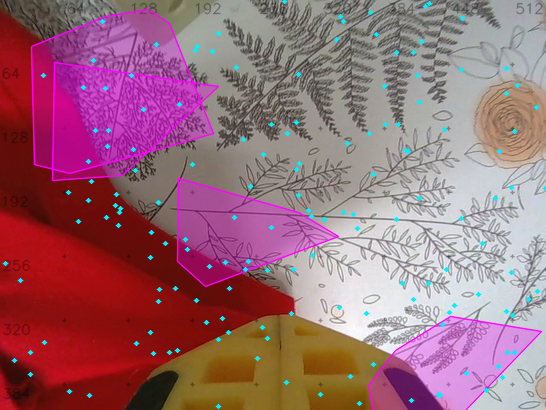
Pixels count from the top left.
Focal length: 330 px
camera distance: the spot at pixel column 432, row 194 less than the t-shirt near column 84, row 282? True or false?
false
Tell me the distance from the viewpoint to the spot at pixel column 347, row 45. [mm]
147 millimeters
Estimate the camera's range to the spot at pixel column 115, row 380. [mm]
133 millimeters
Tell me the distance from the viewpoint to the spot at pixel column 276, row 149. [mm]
144 millimeters
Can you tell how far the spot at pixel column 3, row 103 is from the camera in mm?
126 millimeters
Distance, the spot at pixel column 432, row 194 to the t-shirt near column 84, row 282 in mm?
151 millimeters
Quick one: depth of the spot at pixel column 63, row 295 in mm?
124 millimeters
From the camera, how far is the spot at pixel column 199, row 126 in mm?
141 millimeters
